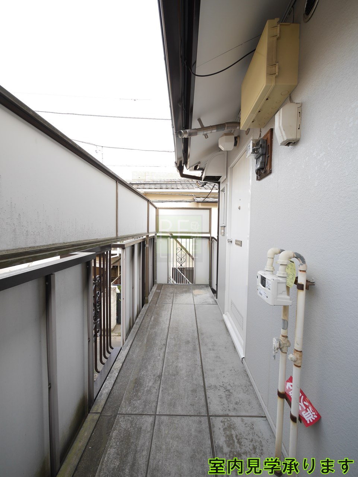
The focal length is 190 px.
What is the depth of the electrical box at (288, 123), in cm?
97.2
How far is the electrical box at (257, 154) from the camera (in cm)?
133.8
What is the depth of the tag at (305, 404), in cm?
87.4
